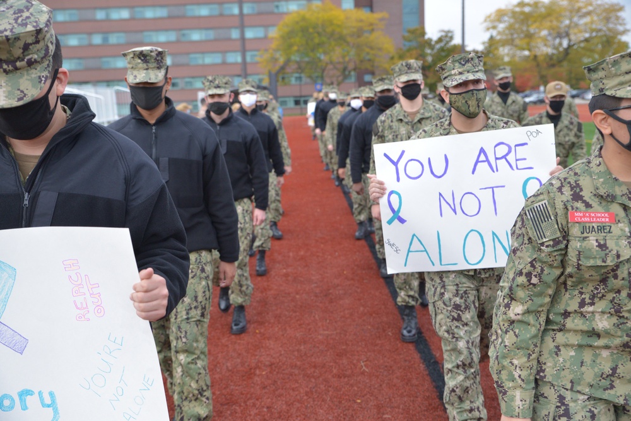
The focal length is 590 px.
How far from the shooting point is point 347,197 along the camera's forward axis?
1388cm

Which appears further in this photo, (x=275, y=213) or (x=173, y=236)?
(x=275, y=213)

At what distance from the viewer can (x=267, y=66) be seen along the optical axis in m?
61.8

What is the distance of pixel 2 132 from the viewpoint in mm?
1928

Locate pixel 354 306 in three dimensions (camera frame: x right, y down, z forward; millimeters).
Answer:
(433, 1070, 6586)

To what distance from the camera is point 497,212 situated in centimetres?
384

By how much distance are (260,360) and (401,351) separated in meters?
1.27

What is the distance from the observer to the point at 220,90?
19.8 feet

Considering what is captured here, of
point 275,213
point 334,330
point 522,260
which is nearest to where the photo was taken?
point 522,260

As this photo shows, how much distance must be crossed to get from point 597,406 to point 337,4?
72882 millimetres

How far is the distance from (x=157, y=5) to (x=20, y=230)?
7972 cm

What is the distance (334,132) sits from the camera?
15688mm

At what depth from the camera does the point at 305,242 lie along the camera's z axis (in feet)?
32.3

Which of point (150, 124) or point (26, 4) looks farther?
point (150, 124)

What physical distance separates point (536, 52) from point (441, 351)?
50459mm

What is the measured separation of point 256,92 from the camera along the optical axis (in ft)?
29.5

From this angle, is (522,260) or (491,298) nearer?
(522,260)

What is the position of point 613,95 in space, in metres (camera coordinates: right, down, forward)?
(1.01, -0.39, 2.01)

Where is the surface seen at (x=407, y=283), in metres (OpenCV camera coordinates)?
(0.87, 0.69, 5.57)

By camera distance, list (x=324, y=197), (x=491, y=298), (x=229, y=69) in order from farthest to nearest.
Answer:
(x=229, y=69)
(x=324, y=197)
(x=491, y=298)

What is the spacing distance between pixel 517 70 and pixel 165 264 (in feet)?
181

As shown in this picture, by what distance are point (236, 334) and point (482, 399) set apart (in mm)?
3032

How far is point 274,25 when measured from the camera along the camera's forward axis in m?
73.9
